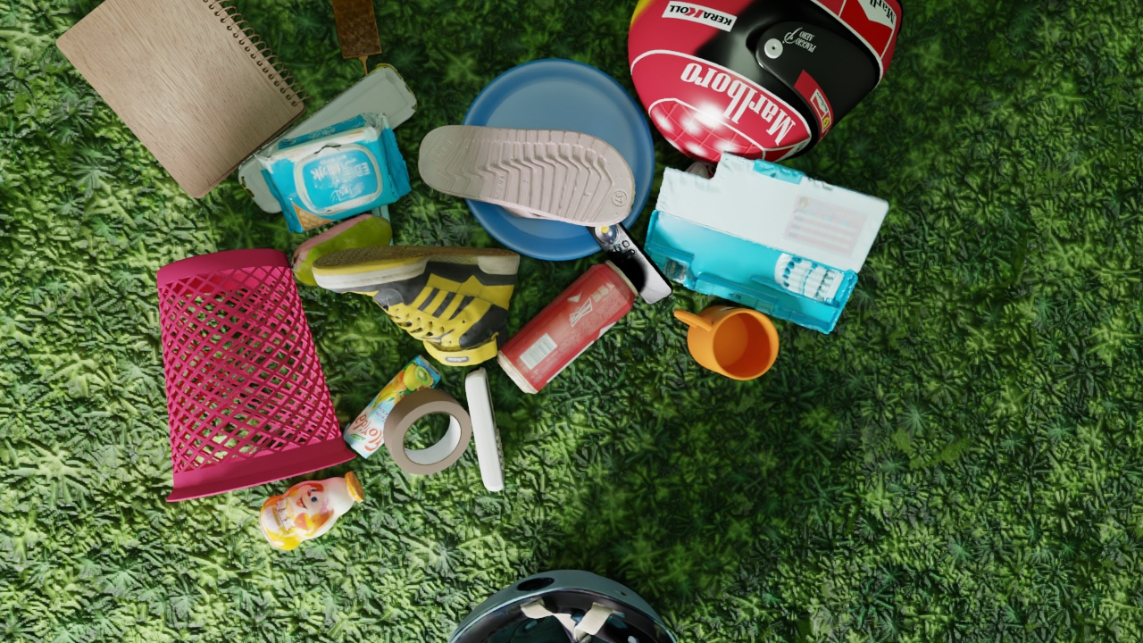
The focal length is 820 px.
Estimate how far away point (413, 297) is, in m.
0.814
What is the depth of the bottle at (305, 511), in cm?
90.6
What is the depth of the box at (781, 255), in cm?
87.4
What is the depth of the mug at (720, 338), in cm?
93.1
